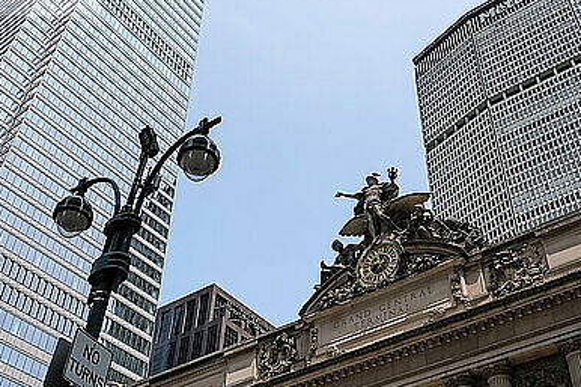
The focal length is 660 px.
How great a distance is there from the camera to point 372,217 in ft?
99.4

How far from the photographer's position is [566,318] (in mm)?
21468

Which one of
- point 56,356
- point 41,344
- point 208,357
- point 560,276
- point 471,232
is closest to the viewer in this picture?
point 56,356

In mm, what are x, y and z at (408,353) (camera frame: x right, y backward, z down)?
(4463, -24654, 6023)

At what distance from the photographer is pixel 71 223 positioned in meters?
12.7

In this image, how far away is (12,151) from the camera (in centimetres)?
7418

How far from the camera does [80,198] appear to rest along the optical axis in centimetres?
1297

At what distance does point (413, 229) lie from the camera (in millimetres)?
28297

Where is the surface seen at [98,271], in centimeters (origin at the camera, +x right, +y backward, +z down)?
(-306, -1075, 126)

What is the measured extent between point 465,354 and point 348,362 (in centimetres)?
491

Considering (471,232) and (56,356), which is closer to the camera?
(56,356)

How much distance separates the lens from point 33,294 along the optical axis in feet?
230

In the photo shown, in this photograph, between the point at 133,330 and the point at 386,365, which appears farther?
the point at 133,330

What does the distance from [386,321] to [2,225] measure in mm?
54760

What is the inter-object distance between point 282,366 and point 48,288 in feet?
164

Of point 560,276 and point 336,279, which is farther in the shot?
point 336,279

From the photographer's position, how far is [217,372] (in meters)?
31.8

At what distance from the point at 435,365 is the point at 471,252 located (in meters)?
4.87

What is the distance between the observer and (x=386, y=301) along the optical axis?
27.5 meters

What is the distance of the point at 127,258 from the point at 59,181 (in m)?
70.8

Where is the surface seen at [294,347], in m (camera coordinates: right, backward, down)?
(0.18, -29.43, 6.86)

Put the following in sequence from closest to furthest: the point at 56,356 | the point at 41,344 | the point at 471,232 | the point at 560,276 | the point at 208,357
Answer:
1. the point at 56,356
2. the point at 560,276
3. the point at 471,232
4. the point at 208,357
5. the point at 41,344

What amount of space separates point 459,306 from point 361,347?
14.0 feet
